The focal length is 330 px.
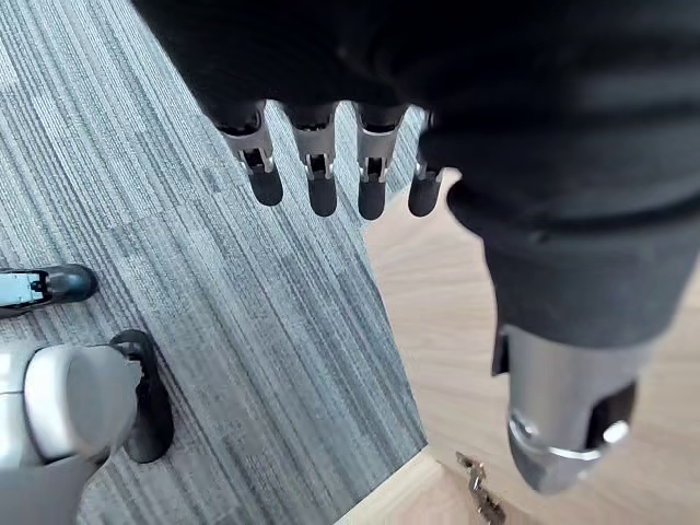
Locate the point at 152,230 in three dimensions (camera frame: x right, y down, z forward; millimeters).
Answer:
(-337, -65, 540)

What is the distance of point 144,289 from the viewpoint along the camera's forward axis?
1.706 feet

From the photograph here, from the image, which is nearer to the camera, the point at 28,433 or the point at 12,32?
the point at 28,433

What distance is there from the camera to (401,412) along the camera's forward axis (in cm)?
62.1

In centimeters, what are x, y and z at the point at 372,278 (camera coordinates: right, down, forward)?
(2.6, 1.6, 65.5)

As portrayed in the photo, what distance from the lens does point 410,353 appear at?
1.781 ft

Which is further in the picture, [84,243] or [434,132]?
[84,243]

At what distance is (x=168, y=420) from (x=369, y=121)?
0.547 metres

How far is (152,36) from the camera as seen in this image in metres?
0.602

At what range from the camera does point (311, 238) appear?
62.9 centimetres

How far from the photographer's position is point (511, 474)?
0.389 m

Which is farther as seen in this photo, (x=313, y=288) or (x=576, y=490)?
(x=313, y=288)

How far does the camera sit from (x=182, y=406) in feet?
1.657

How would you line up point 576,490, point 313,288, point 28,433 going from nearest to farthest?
point 28,433 → point 576,490 → point 313,288

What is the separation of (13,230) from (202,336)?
30.3 cm

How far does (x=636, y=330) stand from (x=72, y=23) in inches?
33.26

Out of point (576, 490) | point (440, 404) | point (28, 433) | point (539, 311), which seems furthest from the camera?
point (440, 404)

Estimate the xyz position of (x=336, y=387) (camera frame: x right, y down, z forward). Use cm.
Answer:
(-4.2, 21.0, 59.0)

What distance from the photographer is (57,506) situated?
0.230m

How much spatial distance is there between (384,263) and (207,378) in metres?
0.337

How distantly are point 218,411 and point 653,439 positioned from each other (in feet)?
1.733

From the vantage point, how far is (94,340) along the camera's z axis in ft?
1.589

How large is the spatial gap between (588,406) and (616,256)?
0.024 m
